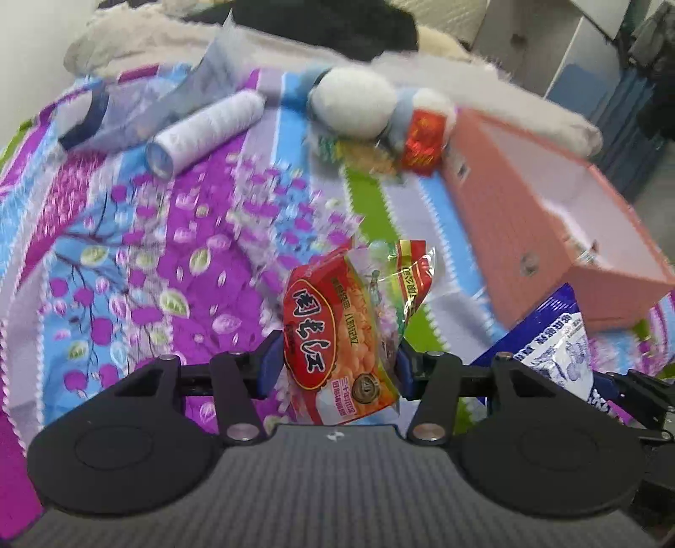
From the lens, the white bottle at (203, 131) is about 34.5 cm away.
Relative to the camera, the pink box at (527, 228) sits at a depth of 27.1 cm.
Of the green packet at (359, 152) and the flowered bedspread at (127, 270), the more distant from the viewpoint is the green packet.
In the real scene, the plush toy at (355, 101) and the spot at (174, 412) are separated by 45.3 cm, point to point.
